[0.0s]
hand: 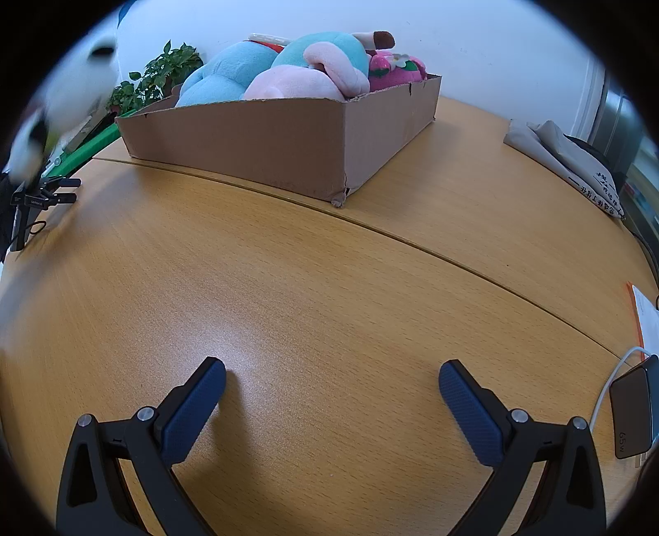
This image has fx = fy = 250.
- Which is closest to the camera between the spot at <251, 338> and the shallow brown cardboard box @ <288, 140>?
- the spot at <251, 338>
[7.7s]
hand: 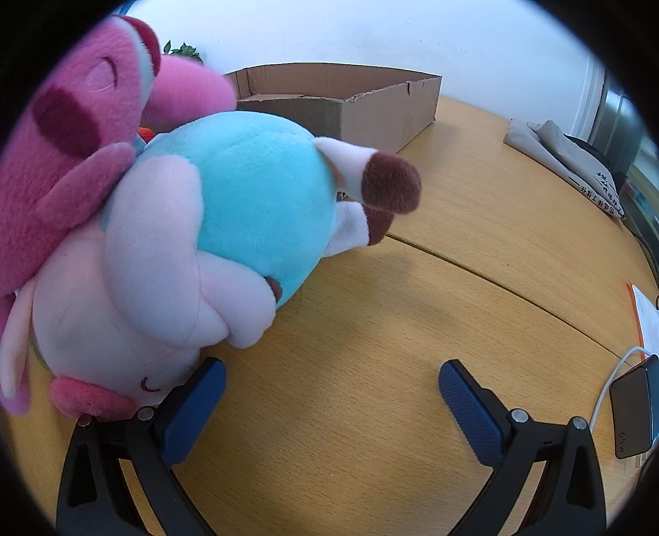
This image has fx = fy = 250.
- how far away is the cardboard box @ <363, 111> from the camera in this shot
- 0.15 meters
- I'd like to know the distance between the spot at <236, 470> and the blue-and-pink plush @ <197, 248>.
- 0.09 meters
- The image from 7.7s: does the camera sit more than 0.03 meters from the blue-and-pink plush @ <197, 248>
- yep
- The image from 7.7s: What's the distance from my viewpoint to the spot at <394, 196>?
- 0.08 meters
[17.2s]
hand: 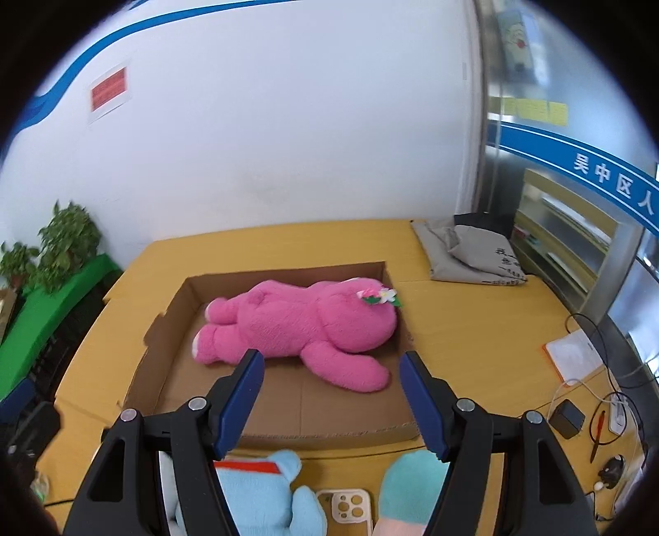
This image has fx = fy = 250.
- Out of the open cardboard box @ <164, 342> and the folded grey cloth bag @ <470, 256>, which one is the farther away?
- the folded grey cloth bag
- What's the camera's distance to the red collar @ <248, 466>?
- 0.22 meters
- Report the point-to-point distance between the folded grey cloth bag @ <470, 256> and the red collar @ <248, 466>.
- 0.67 meters
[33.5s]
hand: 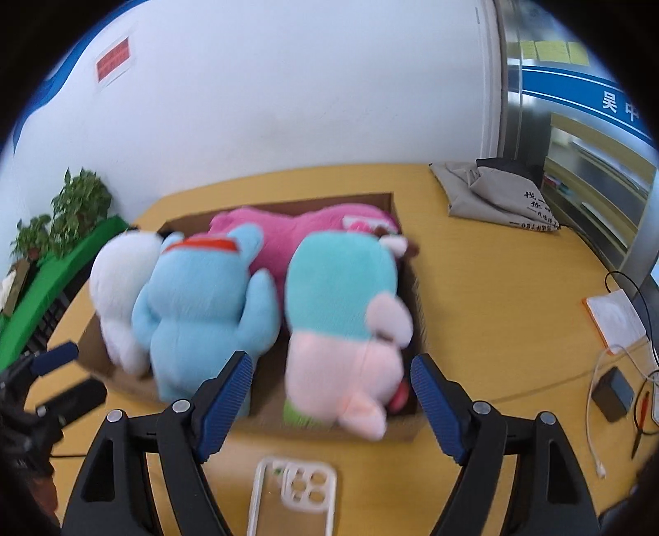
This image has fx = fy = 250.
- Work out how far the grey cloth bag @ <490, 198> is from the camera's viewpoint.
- 0.47 meters
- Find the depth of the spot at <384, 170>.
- 0.74 meters
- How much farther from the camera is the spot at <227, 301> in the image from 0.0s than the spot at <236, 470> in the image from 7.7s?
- 0.05 meters
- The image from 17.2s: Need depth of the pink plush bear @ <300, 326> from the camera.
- 0.38 meters
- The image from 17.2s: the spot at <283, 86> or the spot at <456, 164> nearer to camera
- the spot at <283, 86>
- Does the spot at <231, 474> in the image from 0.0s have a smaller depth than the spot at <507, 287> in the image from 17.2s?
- yep
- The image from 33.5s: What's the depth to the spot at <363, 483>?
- 0.18 meters
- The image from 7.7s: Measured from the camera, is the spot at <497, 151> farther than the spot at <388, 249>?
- yep
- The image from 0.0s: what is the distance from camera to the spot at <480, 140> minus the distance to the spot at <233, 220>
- 0.15 meters
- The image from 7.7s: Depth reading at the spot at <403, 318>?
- 0.13 meters
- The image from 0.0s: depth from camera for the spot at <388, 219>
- 0.18 meters
